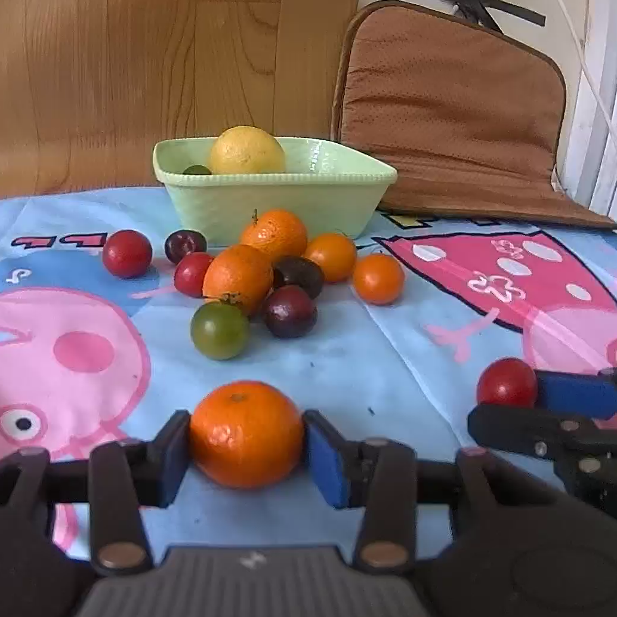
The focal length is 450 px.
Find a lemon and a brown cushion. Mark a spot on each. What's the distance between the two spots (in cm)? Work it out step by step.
Lemon: pixel (243, 149), depth: about 34.6 cm
Brown cushion: pixel (455, 104), depth: about 46.7 cm
Difference across the image: about 29.2 cm
Depth difference = 46.7 - 34.6 = 12.1 cm
Distance = sqrt(difference across the image^2 + depth difference^2) = sqrt(29.2^2 + 12.1^2) = 31.6 cm
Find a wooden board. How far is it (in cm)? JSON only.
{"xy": [37, 47], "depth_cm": 36.2}
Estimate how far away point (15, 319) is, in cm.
22.3
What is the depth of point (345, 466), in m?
0.107
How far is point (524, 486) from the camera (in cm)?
7.5
